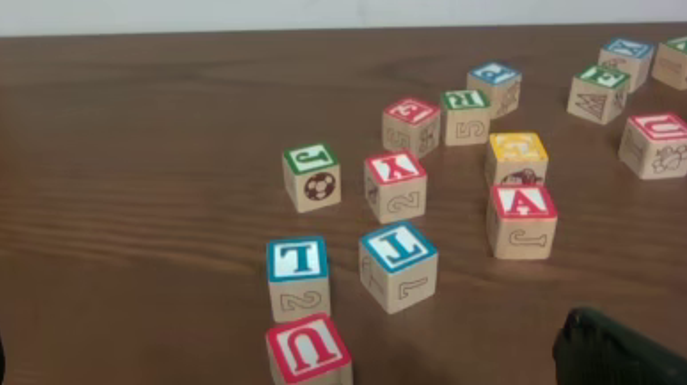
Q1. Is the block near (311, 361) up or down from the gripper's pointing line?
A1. down

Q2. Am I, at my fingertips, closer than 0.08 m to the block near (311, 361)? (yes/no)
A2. no

